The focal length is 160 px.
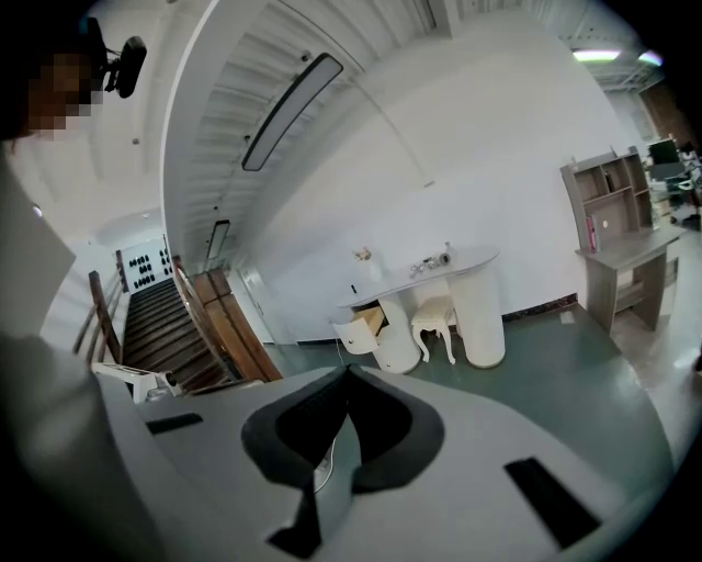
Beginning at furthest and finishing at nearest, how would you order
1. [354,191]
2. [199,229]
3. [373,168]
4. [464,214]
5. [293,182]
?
[199,229] → [293,182] → [354,191] → [373,168] → [464,214]

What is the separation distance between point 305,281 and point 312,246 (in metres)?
0.54

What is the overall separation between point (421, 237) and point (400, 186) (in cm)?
45.6

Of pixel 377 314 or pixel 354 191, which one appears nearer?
pixel 377 314

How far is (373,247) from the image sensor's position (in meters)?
1.54

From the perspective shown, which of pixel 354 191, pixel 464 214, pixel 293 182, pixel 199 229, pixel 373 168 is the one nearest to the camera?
pixel 464 214

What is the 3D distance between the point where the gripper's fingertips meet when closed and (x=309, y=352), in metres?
2.81

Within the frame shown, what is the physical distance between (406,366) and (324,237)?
151.2 centimetres

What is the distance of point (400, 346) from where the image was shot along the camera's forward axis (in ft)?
3.92

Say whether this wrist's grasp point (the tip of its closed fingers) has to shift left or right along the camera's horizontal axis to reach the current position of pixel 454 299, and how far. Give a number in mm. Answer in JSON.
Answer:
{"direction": "right", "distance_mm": 665}

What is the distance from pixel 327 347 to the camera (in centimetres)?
249.7

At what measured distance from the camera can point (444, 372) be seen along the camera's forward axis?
1.02m

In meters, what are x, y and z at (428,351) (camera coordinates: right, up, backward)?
(0.639, -0.546, -1.205)

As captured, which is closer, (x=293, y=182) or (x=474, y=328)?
(x=474, y=328)

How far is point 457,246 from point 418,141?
87.8 centimetres

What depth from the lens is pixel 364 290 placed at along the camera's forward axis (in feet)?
4.27

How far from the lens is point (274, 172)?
1859 millimetres

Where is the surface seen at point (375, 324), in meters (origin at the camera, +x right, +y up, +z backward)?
(0.173, -0.261, -1.041)

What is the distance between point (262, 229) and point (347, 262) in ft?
5.37

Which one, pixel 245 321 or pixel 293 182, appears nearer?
pixel 245 321

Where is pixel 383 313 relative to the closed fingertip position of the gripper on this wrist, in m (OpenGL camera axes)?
(0.256, -0.160, -1.063)

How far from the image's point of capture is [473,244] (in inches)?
41.96

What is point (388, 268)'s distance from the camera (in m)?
1.53

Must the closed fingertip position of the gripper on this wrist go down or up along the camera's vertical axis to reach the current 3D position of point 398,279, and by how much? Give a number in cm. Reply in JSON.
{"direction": "up", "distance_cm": 8.4}

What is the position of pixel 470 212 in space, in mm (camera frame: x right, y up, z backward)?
(888, 524, -1004)

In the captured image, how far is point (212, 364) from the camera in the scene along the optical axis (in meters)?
1.24

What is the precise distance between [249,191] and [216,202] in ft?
1.61
